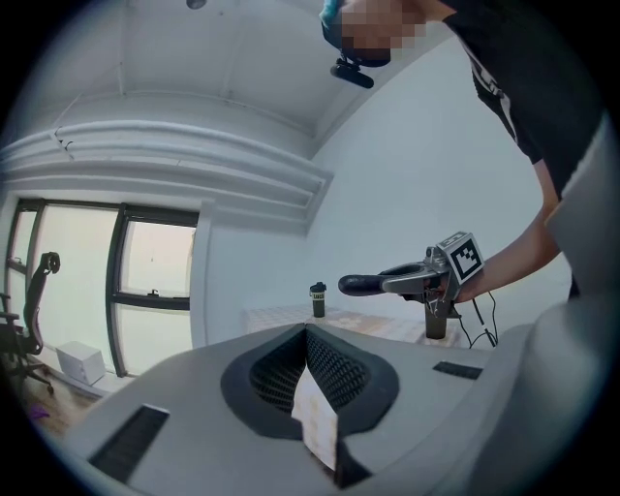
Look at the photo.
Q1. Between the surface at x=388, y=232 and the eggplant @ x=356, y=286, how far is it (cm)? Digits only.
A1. 63.5

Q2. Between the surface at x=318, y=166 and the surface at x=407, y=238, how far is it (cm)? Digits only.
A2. 92.3

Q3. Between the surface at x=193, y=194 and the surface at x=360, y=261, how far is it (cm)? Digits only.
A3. 148.5

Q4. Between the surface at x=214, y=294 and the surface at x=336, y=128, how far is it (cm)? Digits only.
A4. 194.6

